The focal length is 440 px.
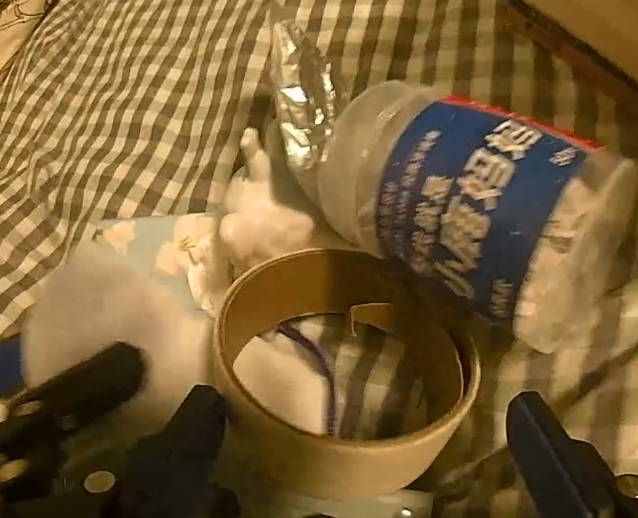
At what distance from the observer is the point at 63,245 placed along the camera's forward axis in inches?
9.22

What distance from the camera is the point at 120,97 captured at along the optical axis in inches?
10.58

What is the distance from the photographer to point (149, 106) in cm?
25.7

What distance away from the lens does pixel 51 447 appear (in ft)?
0.321

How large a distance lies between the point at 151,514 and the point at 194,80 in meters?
0.252

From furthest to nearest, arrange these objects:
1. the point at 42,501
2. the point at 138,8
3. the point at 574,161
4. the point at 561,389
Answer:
1. the point at 138,8
2. the point at 561,389
3. the point at 574,161
4. the point at 42,501

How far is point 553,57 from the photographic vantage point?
16.1 cm

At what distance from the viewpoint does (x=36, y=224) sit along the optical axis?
9.00 inches

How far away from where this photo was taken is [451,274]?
11.1cm

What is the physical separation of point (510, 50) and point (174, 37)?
22.7cm

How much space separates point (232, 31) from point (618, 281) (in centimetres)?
25.5

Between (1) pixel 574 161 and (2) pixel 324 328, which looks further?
(2) pixel 324 328

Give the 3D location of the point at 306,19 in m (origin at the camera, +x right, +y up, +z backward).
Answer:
(-0.010, 0.140, -0.232)

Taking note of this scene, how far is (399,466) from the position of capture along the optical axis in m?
0.101

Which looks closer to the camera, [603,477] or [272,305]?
[603,477]

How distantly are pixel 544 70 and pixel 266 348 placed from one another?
0.160m

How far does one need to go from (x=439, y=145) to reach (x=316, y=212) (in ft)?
0.182

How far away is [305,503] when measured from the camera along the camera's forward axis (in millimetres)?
118

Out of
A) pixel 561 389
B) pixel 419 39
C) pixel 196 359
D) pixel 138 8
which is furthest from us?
pixel 138 8

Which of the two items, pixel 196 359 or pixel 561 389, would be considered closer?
pixel 561 389

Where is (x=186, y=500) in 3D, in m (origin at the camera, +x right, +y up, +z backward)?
(-0.029, -0.050, -0.081)

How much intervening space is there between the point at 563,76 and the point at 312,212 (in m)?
0.122

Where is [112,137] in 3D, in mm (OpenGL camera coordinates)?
(-133, 78, -254)
